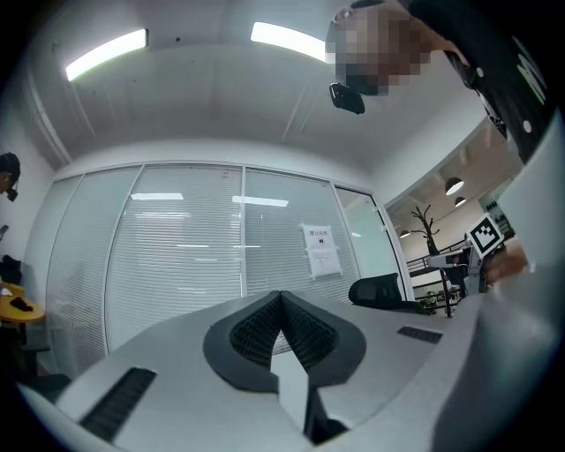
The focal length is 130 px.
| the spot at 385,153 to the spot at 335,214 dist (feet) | 5 |
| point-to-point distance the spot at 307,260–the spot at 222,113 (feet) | 7 |
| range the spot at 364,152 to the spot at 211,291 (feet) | 10 |
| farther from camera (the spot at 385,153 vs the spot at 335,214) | spot at 385,153 |
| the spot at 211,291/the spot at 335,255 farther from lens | spot at 335,255 |
